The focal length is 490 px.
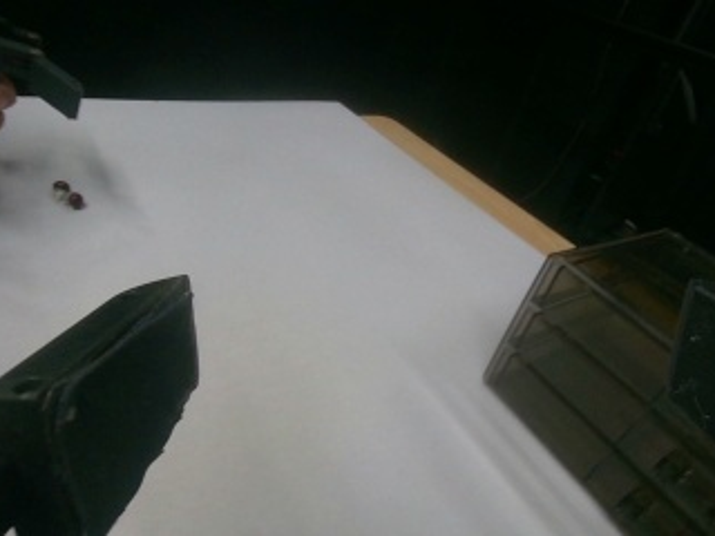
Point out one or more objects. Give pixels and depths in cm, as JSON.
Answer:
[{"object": "drawer box", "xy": [624, 369], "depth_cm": 23.1}]

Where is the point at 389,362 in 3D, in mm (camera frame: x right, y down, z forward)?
(21, 60, 308)

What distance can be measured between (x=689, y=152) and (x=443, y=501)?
4.621 feet

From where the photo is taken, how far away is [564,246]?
1.706 feet

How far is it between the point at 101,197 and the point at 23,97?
214mm

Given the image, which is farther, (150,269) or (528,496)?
(150,269)

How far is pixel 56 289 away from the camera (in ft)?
0.996

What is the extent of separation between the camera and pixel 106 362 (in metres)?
0.064

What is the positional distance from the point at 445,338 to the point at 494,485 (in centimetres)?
10.9

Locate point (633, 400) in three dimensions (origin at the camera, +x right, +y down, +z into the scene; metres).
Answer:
(0.134, 0.065, 0.229)

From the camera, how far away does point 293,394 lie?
0.901ft

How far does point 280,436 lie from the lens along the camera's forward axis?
0.825 ft

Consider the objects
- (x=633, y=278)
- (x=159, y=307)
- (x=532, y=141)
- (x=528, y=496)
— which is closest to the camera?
(x=159, y=307)

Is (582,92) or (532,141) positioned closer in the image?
(582,92)

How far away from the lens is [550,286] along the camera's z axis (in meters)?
0.259

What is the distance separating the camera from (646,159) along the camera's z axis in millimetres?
1341

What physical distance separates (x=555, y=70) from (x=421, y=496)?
1.425m

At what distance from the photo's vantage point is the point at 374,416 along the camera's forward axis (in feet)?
0.895
